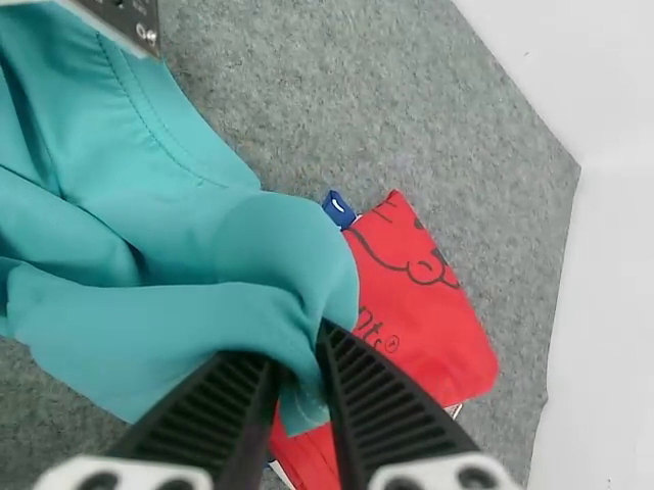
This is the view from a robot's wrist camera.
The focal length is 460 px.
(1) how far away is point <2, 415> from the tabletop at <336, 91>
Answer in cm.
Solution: 28.0 cm
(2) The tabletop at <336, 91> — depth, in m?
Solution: 0.344 m
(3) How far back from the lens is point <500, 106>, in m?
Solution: 0.490 m
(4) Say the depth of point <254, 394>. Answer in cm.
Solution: 9.9 cm
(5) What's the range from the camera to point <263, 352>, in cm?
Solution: 11.4 cm
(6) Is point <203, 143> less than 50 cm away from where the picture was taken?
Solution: yes
